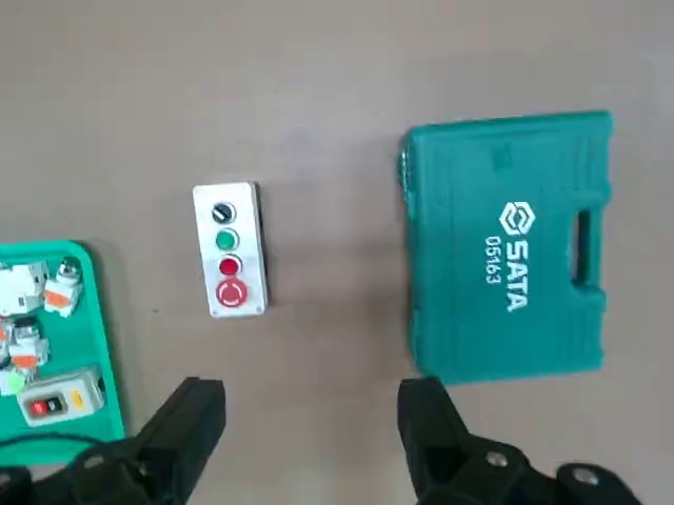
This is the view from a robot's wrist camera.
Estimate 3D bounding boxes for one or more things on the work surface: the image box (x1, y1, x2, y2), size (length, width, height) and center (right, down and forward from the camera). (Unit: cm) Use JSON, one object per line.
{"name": "green plastic tool case", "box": [399, 112, 612, 384], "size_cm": [33.5, 25.9, 7.4], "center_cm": [22.1, -0.3, 55.0]}

